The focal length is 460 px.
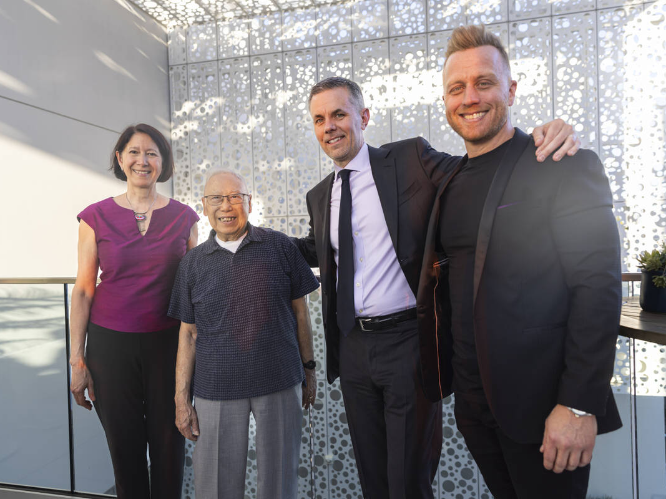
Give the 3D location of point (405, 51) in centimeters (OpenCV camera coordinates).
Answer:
(94, -258, 606)

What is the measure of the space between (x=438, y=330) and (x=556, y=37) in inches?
220

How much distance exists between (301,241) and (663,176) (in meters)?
5.38

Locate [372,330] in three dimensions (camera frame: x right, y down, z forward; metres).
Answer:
(0.14, 0.30, 1.69)

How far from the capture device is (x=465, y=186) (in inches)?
56.8

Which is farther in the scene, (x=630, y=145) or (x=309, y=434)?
(x=630, y=145)

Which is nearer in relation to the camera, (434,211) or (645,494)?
(434,211)

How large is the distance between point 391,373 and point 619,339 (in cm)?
134

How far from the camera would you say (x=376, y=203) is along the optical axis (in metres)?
1.80

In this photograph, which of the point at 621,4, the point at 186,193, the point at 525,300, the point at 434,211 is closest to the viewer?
the point at 525,300

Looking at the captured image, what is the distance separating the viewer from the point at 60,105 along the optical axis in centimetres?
486

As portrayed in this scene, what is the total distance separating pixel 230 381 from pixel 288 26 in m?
5.92

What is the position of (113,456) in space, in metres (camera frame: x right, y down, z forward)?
(-0.94, 0.89, 1.96)

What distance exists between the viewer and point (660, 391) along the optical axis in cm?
227

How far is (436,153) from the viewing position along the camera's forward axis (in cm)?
182

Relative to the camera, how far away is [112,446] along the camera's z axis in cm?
194

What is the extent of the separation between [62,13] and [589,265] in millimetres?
5706

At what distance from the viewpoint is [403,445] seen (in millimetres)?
1637

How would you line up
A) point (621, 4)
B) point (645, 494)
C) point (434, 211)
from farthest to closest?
point (621, 4) → point (645, 494) → point (434, 211)

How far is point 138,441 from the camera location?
77.4 inches

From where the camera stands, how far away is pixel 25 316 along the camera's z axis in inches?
123

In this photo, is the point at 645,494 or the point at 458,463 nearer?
the point at 645,494

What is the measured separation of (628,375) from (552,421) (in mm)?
995
